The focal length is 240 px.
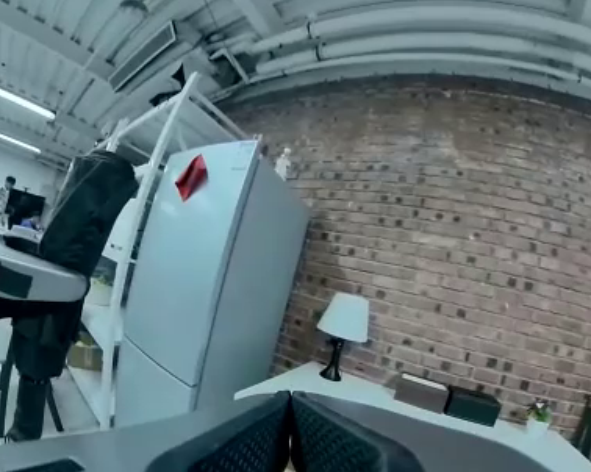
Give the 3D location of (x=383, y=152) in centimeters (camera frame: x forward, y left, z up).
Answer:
(122.4, -46.4, 45.4)

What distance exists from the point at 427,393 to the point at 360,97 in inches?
63.46

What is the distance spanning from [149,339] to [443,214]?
4.417ft

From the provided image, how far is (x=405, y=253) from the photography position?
1024mm

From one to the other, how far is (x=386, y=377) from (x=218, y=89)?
2.364m

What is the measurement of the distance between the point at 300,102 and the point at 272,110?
0.229 metres

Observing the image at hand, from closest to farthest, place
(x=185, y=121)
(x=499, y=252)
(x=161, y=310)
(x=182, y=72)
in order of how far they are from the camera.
(x=161, y=310) → (x=499, y=252) → (x=185, y=121) → (x=182, y=72)

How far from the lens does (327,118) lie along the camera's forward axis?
1465mm

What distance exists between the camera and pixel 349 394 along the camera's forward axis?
72.4 cm

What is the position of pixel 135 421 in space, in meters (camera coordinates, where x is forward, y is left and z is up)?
(0.688, 0.692, -0.753)

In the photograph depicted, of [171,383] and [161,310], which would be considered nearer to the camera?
[171,383]

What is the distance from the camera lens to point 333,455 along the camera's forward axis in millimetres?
62

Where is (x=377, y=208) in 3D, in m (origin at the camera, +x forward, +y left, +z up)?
(1.148, -0.402, 0.142)

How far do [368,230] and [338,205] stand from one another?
0.214 metres

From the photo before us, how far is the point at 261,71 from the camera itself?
154.8 cm

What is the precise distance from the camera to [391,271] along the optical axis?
1030 mm

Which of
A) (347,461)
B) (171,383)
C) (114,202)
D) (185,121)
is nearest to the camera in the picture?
(347,461)

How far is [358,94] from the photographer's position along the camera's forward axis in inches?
55.84

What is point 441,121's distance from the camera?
44.52 inches

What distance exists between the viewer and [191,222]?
0.797 meters

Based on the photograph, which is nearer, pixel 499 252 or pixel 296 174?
pixel 499 252

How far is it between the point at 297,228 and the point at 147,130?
3.989 ft

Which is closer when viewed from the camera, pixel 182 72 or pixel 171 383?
pixel 171 383
